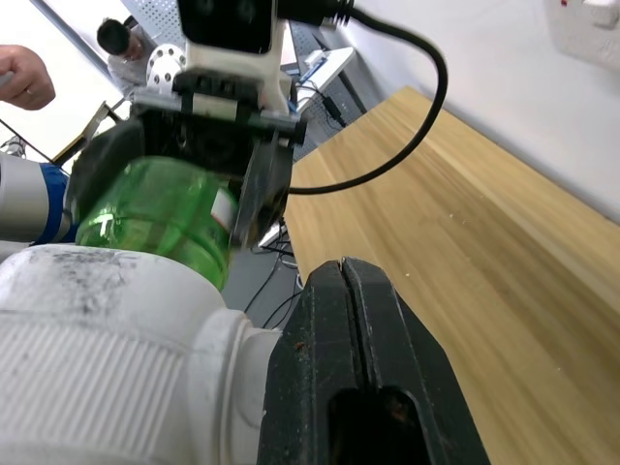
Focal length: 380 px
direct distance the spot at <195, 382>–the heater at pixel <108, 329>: 1.9 cm
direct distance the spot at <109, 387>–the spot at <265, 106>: 13.3 cm
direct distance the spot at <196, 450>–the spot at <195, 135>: 13.3 cm
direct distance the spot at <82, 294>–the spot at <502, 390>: 31.9 cm
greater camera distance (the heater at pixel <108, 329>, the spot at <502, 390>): The spot at <502, 390>
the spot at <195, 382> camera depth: 7.2 cm
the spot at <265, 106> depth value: 16.8 cm
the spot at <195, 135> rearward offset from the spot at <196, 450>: 9.8 cm
